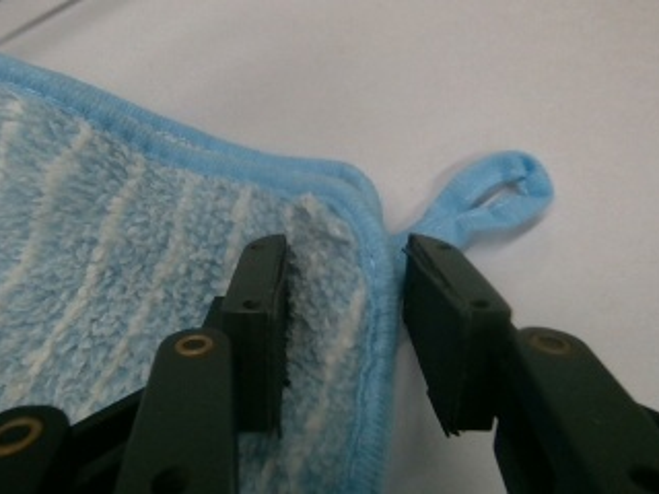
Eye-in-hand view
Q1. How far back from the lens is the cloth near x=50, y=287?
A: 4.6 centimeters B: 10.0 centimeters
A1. B

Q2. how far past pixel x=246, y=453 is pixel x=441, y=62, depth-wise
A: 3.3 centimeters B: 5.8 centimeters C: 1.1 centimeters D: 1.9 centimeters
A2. B

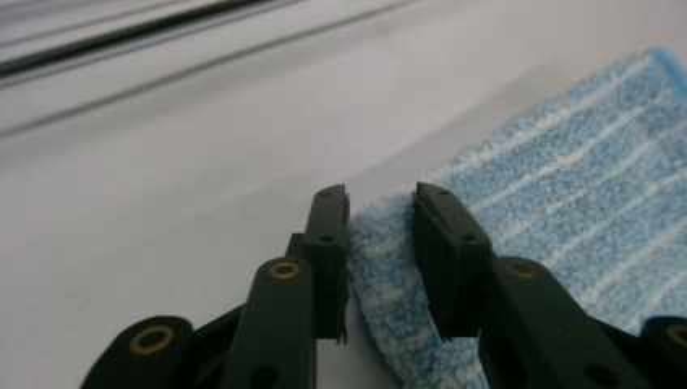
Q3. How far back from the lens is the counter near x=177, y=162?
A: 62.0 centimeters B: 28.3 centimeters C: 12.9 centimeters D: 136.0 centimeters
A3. C

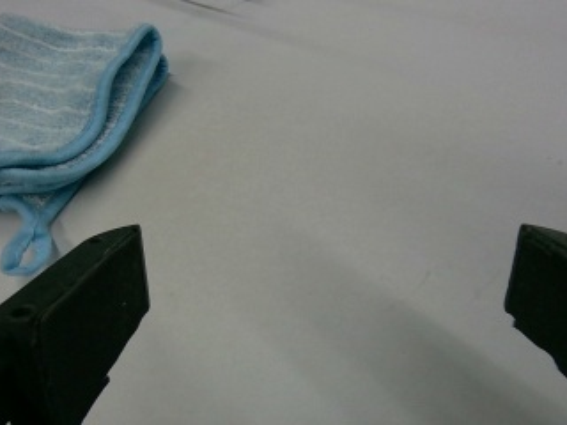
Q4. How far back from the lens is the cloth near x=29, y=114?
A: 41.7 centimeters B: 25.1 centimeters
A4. B

